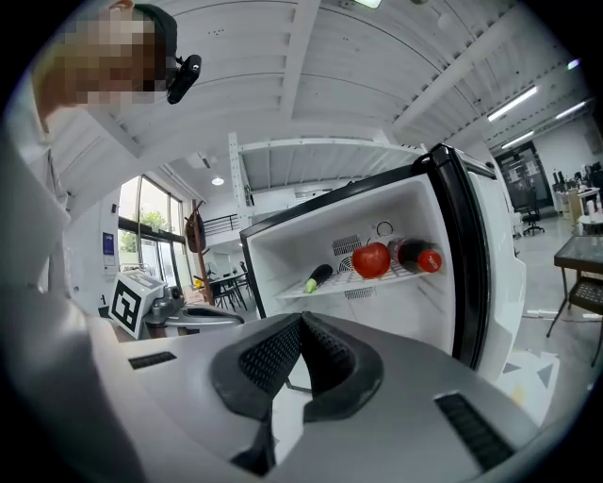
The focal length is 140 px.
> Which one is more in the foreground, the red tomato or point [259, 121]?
The red tomato.
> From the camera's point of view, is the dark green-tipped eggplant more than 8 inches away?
Yes.
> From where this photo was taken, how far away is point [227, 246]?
Roughly 225.2 inches.
